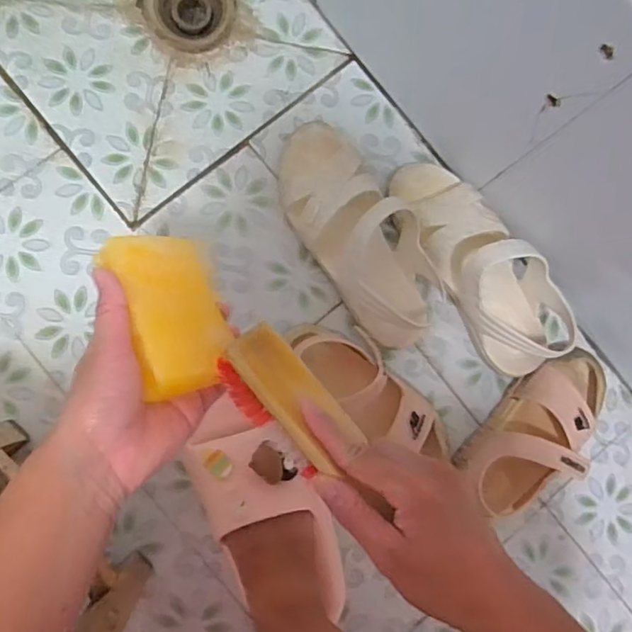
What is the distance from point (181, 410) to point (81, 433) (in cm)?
6.7

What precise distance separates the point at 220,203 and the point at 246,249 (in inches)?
2.12

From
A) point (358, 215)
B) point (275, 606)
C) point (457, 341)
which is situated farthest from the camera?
point (457, 341)

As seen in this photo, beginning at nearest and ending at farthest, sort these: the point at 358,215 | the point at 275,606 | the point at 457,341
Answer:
the point at 275,606 → the point at 358,215 → the point at 457,341

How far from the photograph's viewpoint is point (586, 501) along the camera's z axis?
61.2 cm

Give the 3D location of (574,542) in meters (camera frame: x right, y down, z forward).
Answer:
(0.279, 0.245, 0.612)

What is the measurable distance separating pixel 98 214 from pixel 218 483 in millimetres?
294

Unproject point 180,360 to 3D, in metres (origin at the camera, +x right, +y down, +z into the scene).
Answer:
(-0.081, 0.027, 0.339)

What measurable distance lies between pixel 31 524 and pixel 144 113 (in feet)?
1.486

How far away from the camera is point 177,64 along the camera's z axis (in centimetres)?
60.7

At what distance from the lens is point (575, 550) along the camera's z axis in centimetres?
61.2

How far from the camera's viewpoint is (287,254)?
59.2 cm

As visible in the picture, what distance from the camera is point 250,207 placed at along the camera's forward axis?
1.935ft

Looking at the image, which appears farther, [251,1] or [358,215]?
[251,1]

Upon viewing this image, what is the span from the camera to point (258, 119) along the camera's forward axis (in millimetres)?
604

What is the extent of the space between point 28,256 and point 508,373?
1.643ft

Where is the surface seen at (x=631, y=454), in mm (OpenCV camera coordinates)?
(349, 153, 625)

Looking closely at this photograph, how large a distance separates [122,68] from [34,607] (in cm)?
52.7

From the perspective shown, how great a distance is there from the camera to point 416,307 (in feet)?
1.888

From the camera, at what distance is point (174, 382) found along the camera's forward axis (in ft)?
1.097

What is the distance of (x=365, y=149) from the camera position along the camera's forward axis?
0.615 metres

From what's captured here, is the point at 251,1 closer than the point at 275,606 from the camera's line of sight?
No

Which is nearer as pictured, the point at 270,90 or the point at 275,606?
the point at 275,606
